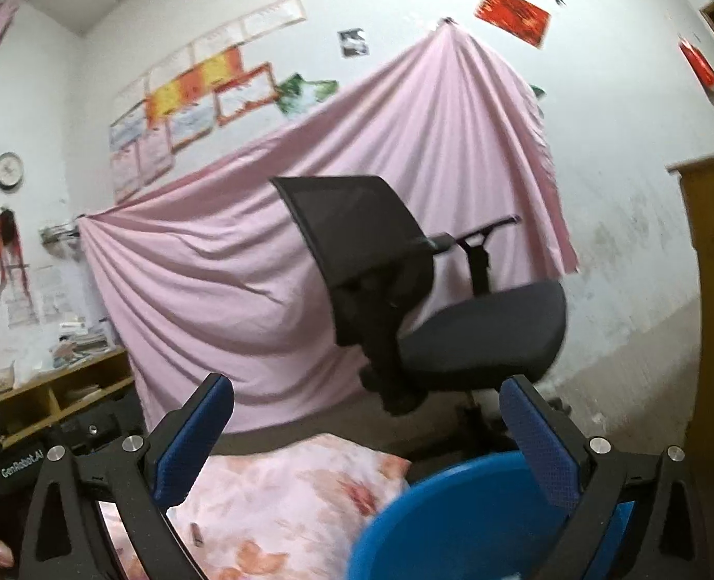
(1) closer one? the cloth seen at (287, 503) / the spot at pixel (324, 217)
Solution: The cloth seen at (287, 503).
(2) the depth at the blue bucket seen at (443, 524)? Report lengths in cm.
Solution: 29.2 centimetres.
